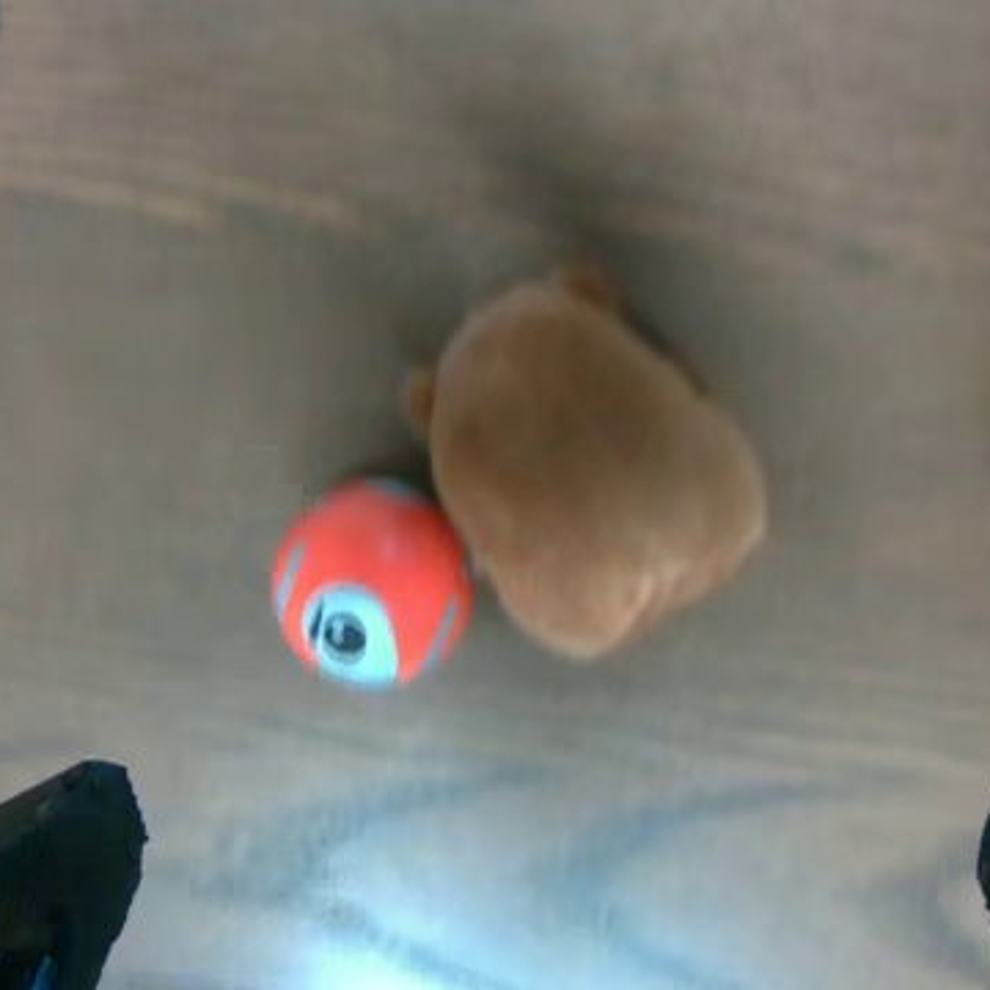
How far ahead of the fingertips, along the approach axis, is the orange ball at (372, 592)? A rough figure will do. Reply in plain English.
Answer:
0.13 m in the pointing direction.
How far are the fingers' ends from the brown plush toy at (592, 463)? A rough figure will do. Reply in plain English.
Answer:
approx 0.13 m
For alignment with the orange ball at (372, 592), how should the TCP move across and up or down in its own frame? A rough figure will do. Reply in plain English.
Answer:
You'd move 0.05 m to the left and 0.06 m down.
